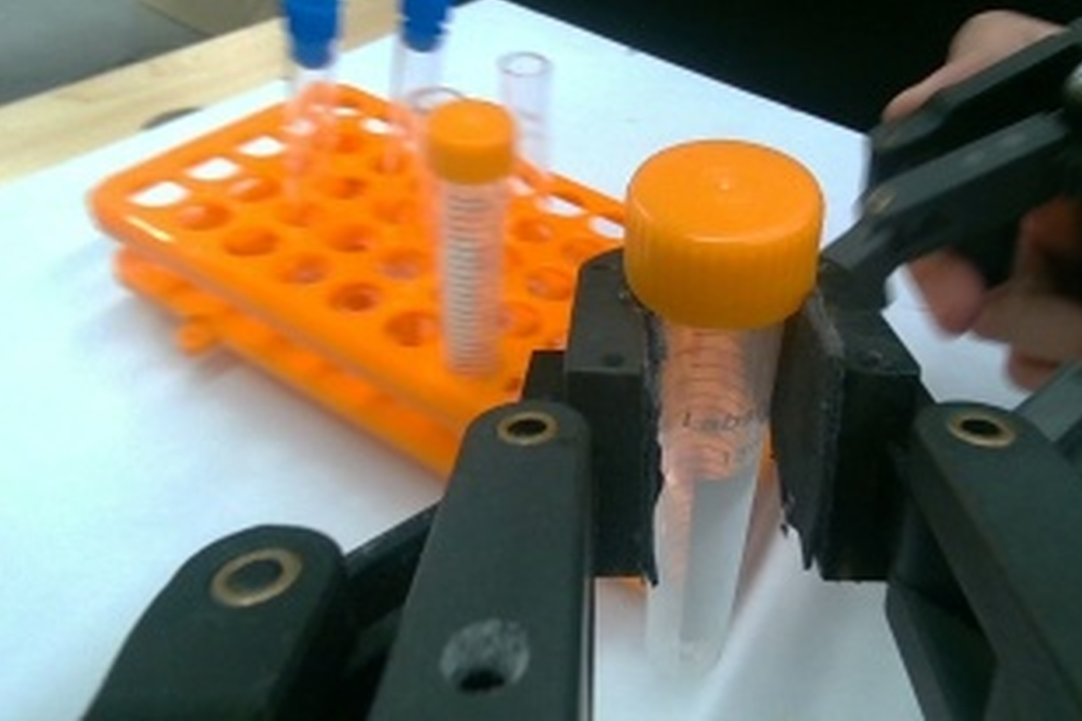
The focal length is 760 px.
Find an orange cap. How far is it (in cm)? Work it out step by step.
Pixel: (726, 208)
Edges: (628, 234), (817, 234)
Span in pixels = 817 - 628 = 189 px
Physical span ~ 2.0 cm
Depth = focal length * physical span / span in pixels = 760 * 2.0 / 189 = 8.0 cm
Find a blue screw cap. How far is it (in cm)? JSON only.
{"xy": [313, 5], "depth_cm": 22.0}
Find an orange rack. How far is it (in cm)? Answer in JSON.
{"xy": [292, 278], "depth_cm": 25.0}
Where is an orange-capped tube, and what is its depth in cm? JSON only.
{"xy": [467, 127], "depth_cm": 17.0}
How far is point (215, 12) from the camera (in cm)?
183.0
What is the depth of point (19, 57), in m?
1.70
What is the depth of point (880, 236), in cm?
17.4
